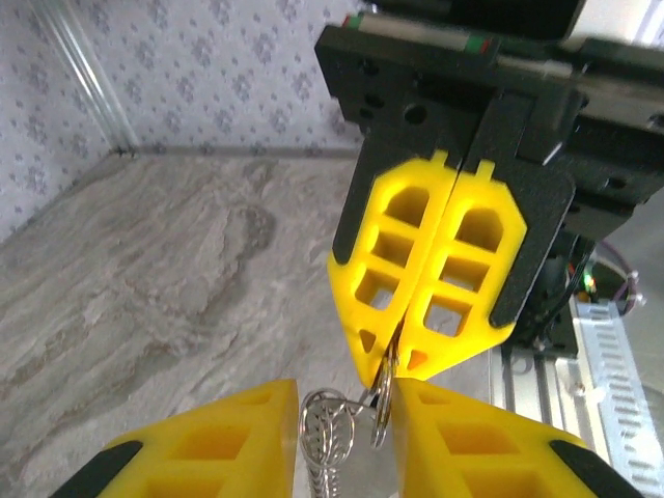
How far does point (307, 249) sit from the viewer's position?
1.785ft

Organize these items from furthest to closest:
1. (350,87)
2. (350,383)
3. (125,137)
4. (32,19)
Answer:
(125,137)
(32,19)
(350,383)
(350,87)

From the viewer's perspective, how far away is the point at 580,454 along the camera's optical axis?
60 mm

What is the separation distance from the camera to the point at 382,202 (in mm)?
108

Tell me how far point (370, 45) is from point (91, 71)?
0.852 m

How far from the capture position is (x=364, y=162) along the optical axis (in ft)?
0.356

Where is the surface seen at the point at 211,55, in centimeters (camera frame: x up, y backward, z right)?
(33.9, -70.5, -22.0)

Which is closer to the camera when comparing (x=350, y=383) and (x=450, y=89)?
(x=450, y=89)

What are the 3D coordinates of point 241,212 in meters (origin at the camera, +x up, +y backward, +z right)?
(0.057, -0.619, -0.146)

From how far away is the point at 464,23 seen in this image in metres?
0.119

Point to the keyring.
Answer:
(382, 392)

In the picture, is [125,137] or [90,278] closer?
[90,278]

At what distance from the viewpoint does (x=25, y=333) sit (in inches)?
19.38

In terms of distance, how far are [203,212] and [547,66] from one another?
0.588 meters

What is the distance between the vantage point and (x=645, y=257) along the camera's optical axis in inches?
18.43

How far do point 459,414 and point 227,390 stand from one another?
1.237ft

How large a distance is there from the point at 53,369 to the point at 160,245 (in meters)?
0.205

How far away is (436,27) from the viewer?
0.109m
